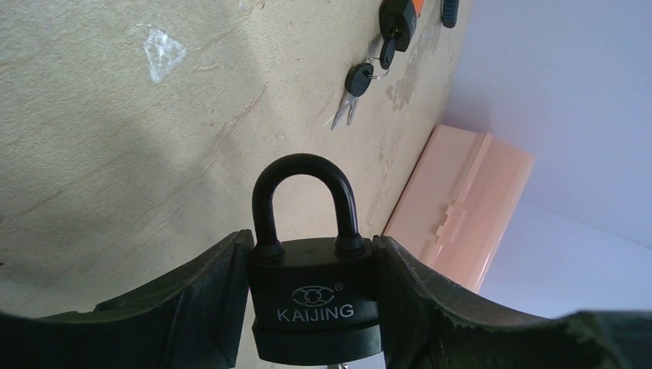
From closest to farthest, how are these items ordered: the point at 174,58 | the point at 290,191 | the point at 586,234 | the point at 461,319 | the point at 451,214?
the point at 461,319, the point at 174,58, the point at 290,191, the point at 451,214, the point at 586,234

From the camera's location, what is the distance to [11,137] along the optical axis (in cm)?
8.8

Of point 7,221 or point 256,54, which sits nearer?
point 7,221

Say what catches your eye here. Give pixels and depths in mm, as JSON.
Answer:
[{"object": "closed shackle", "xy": [304, 195], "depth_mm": 275}, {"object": "black KAIJING padlock", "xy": [315, 307], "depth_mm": 135}]

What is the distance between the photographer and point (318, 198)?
1.000 feet

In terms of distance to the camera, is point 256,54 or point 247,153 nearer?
point 256,54

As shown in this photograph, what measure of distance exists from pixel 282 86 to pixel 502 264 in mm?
855

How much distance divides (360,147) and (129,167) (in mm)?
254

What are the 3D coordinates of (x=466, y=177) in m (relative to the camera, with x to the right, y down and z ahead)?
(0.274, -0.019, 0.667)

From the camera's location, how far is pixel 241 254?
0.125 metres

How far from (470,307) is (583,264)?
98.5 cm

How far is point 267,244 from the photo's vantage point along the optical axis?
0.136 metres

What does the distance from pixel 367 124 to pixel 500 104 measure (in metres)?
0.507

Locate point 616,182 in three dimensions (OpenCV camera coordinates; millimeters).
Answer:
(627, -10, 718)

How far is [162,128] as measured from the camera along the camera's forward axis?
128 mm

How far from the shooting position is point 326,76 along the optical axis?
223mm

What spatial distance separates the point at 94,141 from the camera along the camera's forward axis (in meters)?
0.107

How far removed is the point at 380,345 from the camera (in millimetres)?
142
